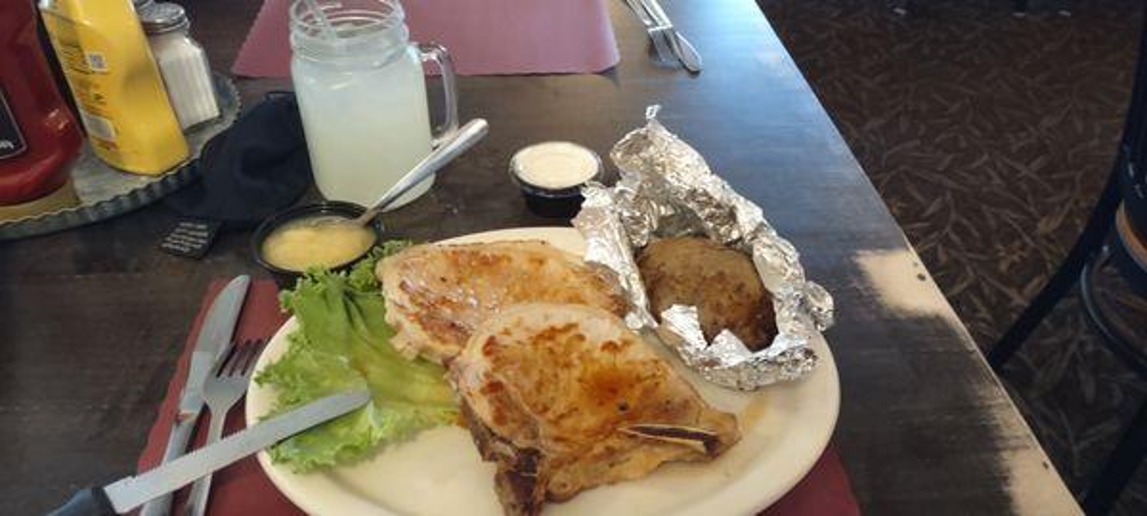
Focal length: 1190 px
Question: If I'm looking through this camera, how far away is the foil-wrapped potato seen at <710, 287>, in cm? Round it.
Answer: I'd say 62 centimeters.

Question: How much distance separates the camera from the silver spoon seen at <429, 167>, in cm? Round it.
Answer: I'd estimate 72 centimeters.

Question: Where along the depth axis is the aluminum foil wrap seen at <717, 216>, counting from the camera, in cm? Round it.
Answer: Its depth is about 66 centimeters.

